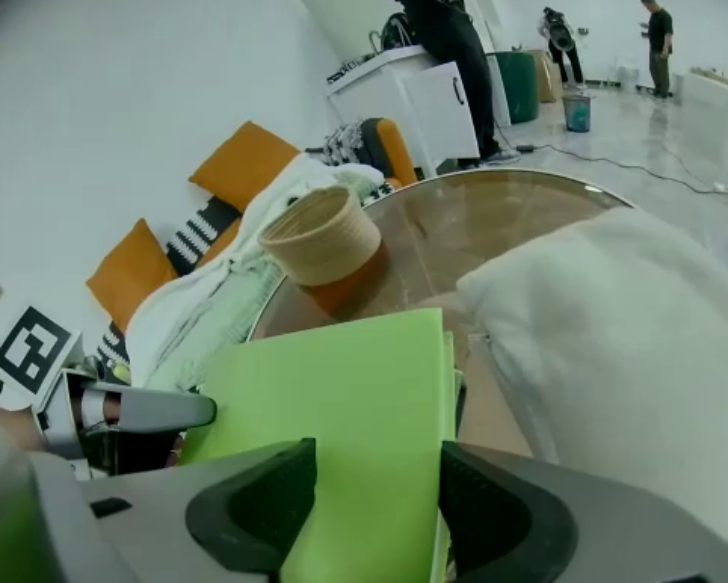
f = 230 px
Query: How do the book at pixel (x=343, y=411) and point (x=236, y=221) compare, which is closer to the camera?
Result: the book at pixel (x=343, y=411)
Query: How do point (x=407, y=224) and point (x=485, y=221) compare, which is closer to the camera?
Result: point (x=485, y=221)
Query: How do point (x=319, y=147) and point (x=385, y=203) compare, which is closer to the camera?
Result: point (x=385, y=203)
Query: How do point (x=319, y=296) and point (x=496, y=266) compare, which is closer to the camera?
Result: point (x=496, y=266)
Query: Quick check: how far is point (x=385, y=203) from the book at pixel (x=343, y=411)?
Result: 17.1 in
